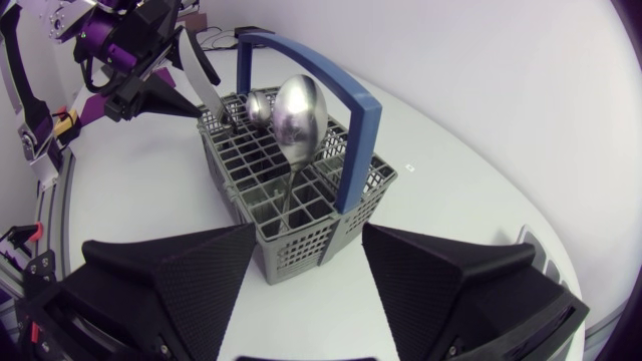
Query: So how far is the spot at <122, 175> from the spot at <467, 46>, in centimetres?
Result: 82.5 centimetres
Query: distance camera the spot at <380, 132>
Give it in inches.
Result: 19.3 inches
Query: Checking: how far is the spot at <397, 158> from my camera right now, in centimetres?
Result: 43.2 centimetres
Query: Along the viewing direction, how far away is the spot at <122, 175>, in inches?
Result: 12.0 inches
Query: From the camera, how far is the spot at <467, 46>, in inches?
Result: 16.8 inches
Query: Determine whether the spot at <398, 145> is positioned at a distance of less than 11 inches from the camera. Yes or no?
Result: No
